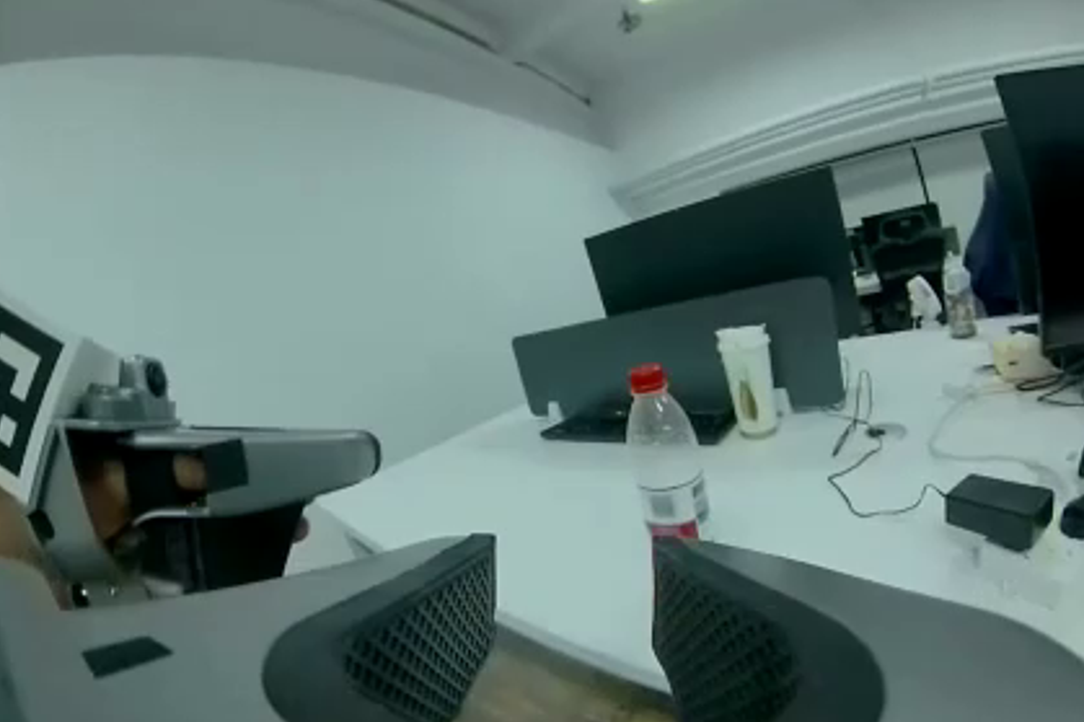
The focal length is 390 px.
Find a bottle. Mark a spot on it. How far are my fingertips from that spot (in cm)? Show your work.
Where the fingertips would meet: pixel (558, 524), depth: about 10.7 cm
Bottle: pixel (663, 448), depth: about 32.0 cm
Forward = object depth - fingertip depth = 32.0 - 10.7 = 21.3 cm
Right of the fingertips: about 7.5 cm
Down from the fingertips: about 3.8 cm
Distance = sqrt(forward^2 + right^2 + down^2) = sqrt(21.3^2 + 7.5^2 + 3.8^2) = 22.9 cm
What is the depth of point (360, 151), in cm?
161.1
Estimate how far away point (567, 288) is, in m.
2.575
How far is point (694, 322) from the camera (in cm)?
77.3
